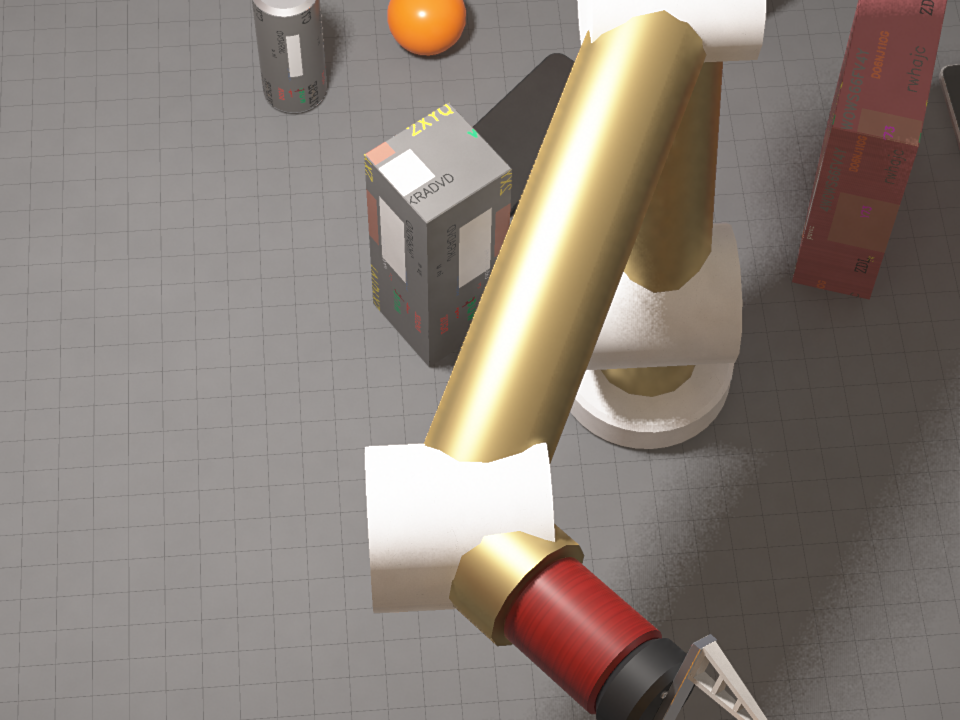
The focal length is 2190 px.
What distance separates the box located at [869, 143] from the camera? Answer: I'd estimate 5.1 ft.
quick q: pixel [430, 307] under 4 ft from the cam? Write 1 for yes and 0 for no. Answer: 0
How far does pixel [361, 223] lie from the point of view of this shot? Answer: About 5.7 ft from the camera.
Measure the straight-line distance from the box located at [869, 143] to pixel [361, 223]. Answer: Somewhere around 1.4 ft.
